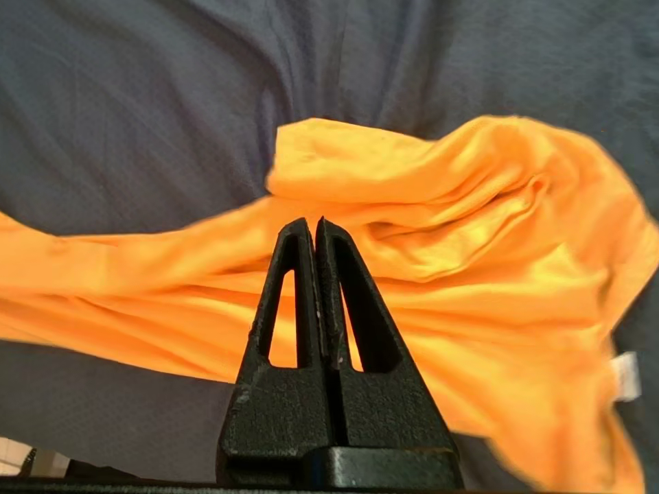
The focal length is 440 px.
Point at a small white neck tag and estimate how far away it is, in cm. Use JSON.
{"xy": [626, 375], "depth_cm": 25.4}
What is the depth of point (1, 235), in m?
0.363
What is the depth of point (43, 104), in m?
0.378
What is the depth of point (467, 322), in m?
0.258
